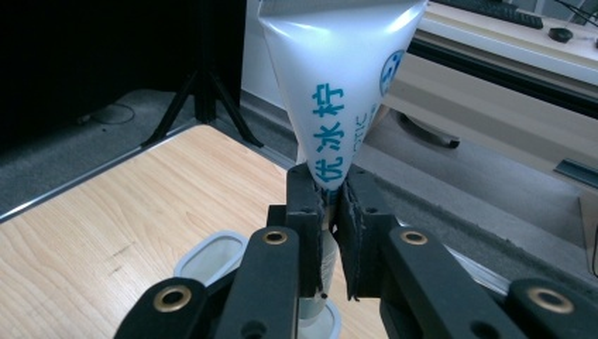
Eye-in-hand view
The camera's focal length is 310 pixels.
Prompt: Distance from camera to the point at x=385, y=191 minus distance to the white squeeze tube seen at x=337, y=69: what is it, in inches? Round it. Number only.
Response: 55

Prompt: I'd like the distance from the camera to the point at x=219, y=78. Measure in inches. Round it. Number only.
Response: 58

Prompt: How far back from the point at x=312, y=43 is the point at x=52, y=93 along the optical axis, in inches? Round it. Number only.
Response: 46

Prompt: how far the point at x=219, y=78 from the white squeeze tube seen at x=337, y=69
Measure in inches. Round it. Number only.
Response: 60

Prompt: What's the range from the camera to the point at x=55, y=250, in inches? Round it. Number only.
Response: 15

